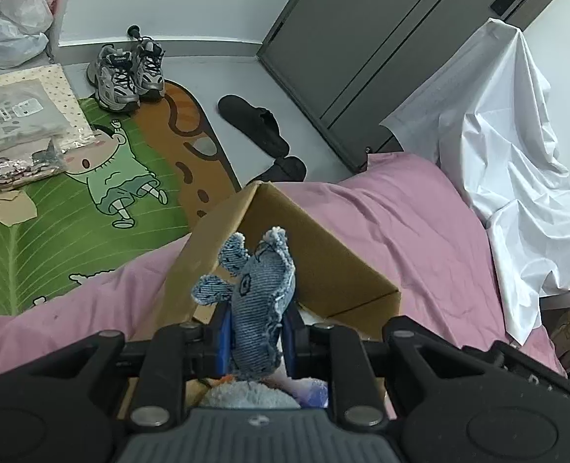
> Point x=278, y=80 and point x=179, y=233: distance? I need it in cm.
Around 91.9 centimeters.
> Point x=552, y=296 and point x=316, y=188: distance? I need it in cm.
Around 71.2 centimeters.
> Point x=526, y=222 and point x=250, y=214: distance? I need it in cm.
Around 69.7 centimeters.
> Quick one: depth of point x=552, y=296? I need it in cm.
Around 71.8 centimeters.
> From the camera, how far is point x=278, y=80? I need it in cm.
Around 144.2 centimeters.
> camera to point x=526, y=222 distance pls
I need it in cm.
Around 68.1 centimeters.
